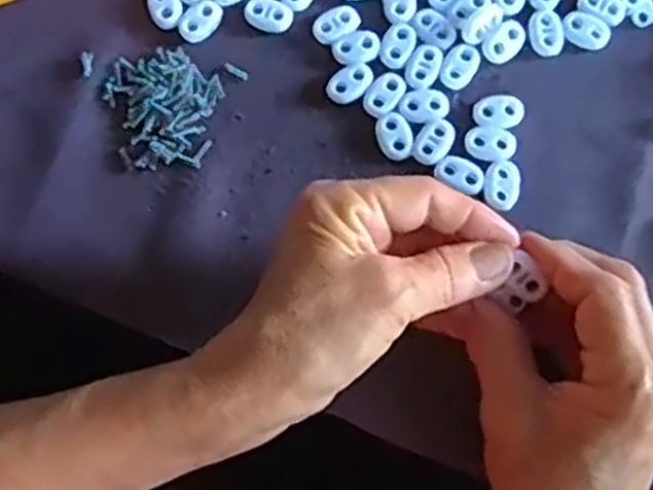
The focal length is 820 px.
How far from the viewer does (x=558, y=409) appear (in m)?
0.29

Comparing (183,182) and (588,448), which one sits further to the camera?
(183,182)

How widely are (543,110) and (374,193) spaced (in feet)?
0.39

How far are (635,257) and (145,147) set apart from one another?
0.731 feet

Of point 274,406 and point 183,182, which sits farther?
point 183,182

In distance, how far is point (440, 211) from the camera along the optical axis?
30.2cm

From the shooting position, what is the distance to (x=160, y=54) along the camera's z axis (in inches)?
14.78

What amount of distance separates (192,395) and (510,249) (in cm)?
12.5

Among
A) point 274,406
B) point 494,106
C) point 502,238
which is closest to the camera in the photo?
point 274,406

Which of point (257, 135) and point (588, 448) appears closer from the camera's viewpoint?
point (588, 448)

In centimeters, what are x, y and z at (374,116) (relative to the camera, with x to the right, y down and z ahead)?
(2.2, -5.9, 36.8)

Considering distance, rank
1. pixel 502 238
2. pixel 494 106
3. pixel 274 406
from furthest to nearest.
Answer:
pixel 494 106 > pixel 502 238 > pixel 274 406

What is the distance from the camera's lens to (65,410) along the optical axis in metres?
0.29

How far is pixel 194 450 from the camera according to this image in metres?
0.28

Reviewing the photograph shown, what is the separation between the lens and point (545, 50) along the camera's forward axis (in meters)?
0.37

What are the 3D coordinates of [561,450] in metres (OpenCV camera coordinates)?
(0.081, 0.069, 0.285)

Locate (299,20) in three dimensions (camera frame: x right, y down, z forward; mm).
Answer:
(-12, -107, 379)

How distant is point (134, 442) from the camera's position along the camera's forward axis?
0.28 metres

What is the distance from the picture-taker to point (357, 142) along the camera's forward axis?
36.9 centimetres

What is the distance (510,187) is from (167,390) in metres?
0.17

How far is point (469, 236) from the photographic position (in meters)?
0.30

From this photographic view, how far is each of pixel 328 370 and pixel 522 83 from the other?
0.17m

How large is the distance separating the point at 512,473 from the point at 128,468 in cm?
13.4
